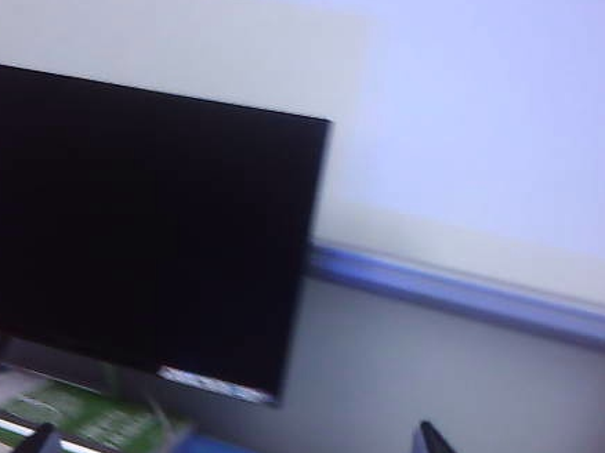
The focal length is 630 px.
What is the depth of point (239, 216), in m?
0.689
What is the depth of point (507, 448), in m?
0.719
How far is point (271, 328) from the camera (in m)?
0.683
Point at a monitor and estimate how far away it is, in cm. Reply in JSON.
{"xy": [102, 216], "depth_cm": 72.7}
